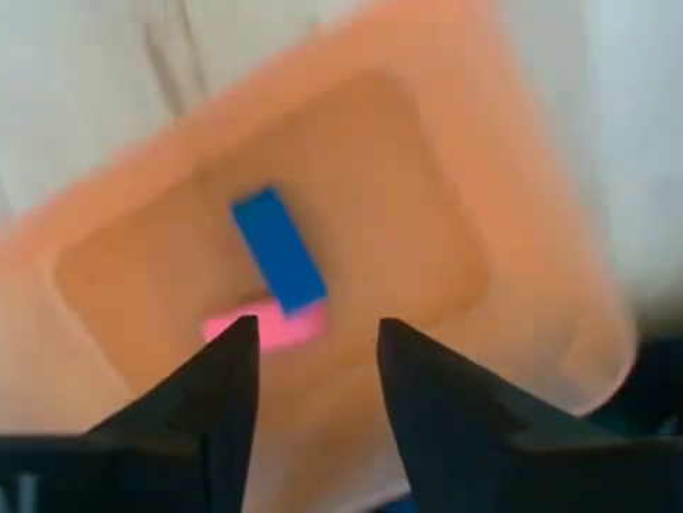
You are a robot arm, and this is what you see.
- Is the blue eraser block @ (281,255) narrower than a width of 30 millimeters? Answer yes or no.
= yes
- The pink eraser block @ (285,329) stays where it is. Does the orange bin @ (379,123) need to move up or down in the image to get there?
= down
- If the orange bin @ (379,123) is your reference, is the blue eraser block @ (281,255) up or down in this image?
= down
